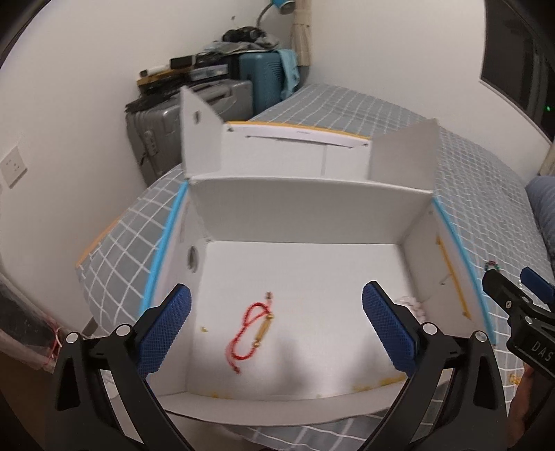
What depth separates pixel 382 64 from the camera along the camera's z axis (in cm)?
76.3

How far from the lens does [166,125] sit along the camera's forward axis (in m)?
0.471

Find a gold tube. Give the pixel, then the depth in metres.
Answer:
(263, 331), 0.235 metres

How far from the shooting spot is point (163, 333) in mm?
76

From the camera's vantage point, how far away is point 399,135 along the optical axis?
1.073ft

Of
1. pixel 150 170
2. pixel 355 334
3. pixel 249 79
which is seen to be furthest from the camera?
pixel 249 79

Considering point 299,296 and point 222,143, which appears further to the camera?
point 222,143

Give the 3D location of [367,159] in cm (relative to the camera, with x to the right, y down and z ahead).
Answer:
(21.3, -15.8, 44.9)

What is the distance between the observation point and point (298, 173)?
0.447 m

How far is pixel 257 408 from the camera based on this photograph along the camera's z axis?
0.174 m

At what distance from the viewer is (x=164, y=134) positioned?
0.492 meters

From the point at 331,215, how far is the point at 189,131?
21.1 cm

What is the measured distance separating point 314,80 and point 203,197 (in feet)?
3.818

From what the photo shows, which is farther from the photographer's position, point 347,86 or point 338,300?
point 347,86

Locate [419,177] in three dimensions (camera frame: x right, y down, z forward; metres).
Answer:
(0.227, -0.080, 0.276)

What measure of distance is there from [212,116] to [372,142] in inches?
14.15

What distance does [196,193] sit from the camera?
0.237m

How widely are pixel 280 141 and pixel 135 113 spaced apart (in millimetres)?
473
